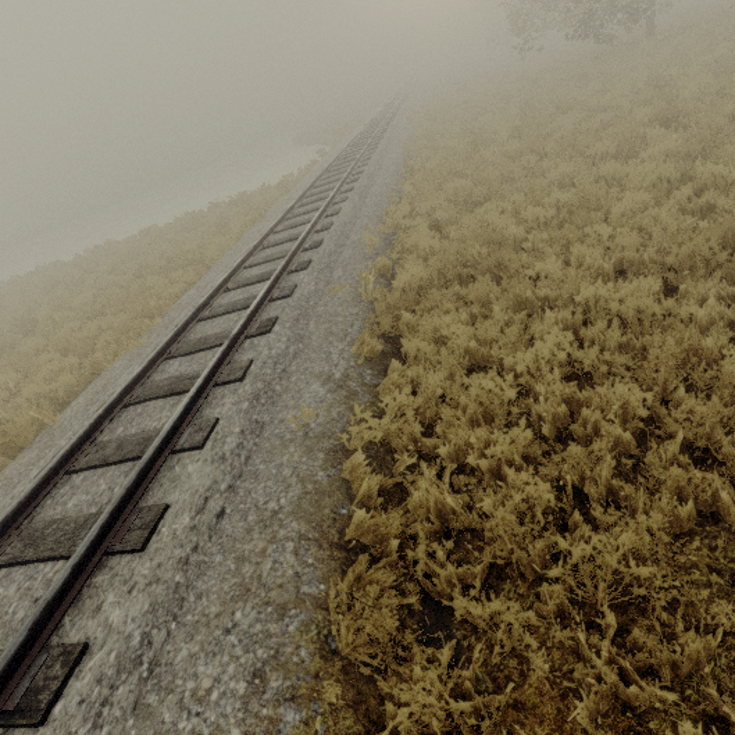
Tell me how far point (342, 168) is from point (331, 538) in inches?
679

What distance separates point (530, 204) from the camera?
7957 mm

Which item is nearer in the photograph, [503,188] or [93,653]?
[93,653]

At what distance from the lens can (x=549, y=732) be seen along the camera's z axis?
2.75 meters

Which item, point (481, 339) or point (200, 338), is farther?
point (200, 338)

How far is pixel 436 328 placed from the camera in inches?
239

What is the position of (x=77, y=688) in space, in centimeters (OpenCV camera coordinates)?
(-201, 221, 332)

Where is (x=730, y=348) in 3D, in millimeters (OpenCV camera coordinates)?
(3532, -199, 4201)

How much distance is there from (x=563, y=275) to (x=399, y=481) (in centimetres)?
406

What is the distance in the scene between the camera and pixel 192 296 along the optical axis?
10766 mm

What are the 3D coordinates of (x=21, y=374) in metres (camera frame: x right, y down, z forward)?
(-8.47, 0.12, 11.25)

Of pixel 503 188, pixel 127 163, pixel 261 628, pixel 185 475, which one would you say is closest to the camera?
pixel 261 628

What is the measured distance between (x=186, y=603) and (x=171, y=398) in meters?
3.33

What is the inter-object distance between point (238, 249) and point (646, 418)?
11807mm

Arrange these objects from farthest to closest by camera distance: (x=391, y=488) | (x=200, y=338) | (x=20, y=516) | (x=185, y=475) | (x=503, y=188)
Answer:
(x=503, y=188) > (x=200, y=338) > (x=20, y=516) > (x=185, y=475) > (x=391, y=488)

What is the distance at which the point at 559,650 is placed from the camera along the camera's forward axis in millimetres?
3042

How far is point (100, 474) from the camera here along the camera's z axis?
5.47 metres

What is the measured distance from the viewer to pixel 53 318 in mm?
13755

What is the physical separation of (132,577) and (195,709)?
133 centimetres

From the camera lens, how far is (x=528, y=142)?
11.3m

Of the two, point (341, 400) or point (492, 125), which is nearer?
point (341, 400)
